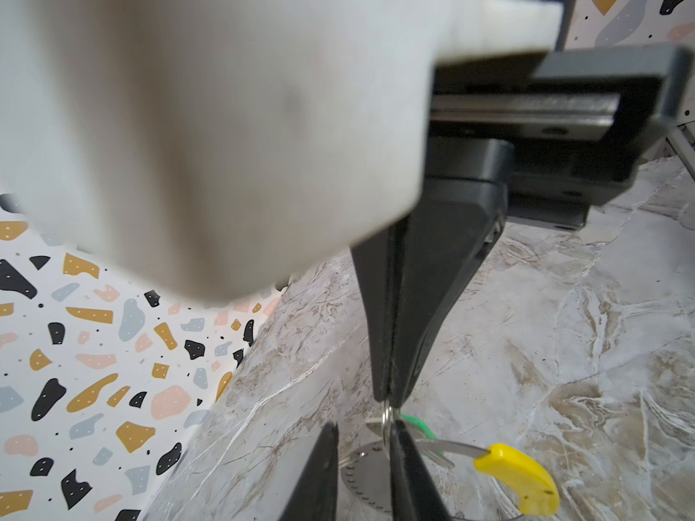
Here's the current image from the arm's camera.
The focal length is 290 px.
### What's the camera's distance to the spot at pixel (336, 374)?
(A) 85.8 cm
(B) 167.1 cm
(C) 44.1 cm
C

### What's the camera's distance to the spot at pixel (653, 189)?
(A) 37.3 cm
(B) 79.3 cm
A

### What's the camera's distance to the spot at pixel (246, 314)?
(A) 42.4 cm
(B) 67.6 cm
B

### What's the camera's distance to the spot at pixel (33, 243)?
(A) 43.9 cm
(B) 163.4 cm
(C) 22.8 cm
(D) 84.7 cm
A

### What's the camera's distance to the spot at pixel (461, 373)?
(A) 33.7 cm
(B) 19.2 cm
A

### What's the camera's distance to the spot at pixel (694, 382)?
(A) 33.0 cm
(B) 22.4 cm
B

